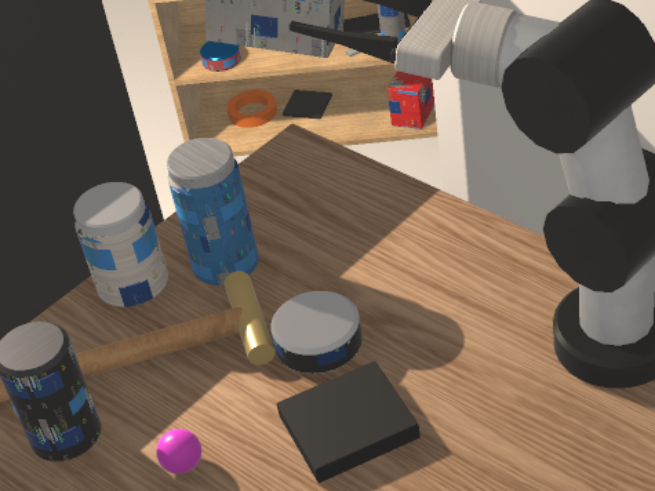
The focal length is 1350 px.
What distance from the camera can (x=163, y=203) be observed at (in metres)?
2.930

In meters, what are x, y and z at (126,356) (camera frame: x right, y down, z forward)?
(-0.193, 0.107, 1.305)

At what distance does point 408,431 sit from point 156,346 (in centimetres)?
27.2

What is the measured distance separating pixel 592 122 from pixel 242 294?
442 millimetres

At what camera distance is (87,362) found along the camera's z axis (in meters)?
1.300

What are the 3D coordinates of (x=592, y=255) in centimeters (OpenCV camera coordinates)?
(22.3, 0.9, 112.5)

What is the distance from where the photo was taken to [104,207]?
1.328 meters

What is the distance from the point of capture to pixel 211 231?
133.1 centimetres

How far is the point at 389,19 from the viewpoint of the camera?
2.810 m

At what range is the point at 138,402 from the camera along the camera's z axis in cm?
128.4

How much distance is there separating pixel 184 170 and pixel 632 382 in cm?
46.7

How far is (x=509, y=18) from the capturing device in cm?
121.4

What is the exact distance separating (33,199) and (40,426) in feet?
2.083

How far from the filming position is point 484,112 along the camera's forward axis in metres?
1.753

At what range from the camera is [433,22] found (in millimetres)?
1248

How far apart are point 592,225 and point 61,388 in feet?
1.568

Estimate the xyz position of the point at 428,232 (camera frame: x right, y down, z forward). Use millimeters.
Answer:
(105, -14, 1408)

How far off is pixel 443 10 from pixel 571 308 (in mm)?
306
